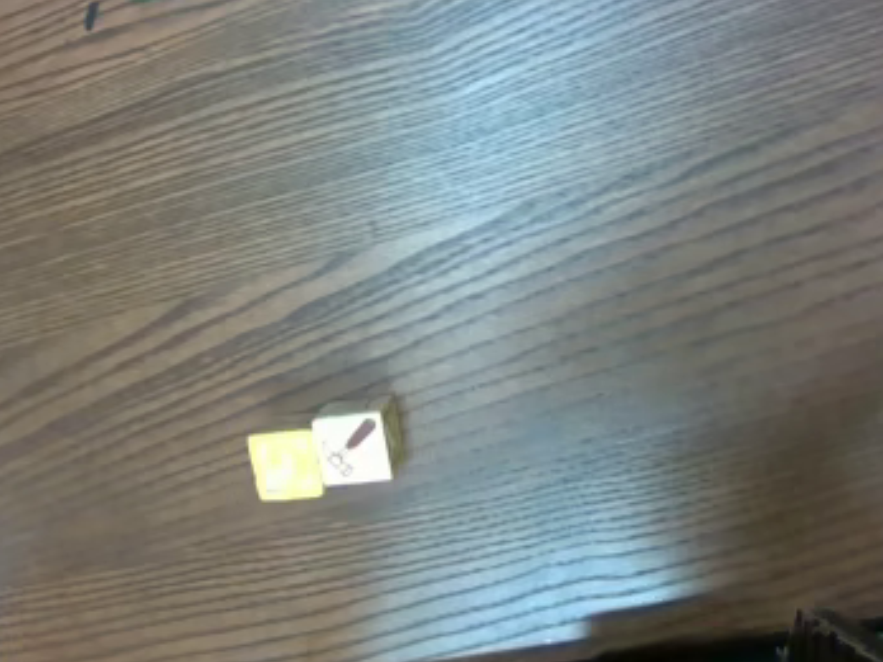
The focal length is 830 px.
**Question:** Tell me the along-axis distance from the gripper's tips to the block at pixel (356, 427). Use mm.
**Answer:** 226mm in the pointing direction.

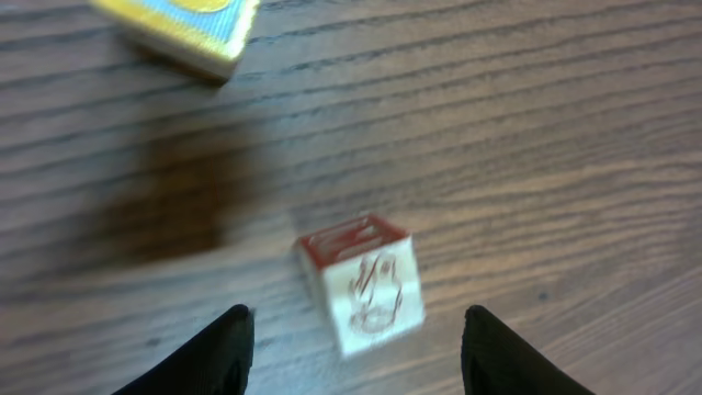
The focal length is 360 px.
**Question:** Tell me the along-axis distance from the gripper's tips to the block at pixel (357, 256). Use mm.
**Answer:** 15mm in the pointing direction.

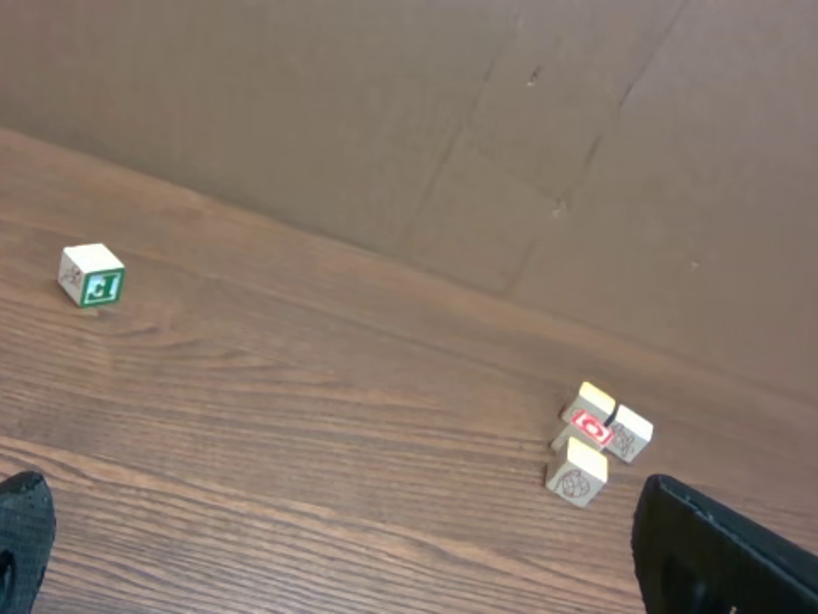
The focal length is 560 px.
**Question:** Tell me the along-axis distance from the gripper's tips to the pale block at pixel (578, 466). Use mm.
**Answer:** 221mm in the pointing direction.

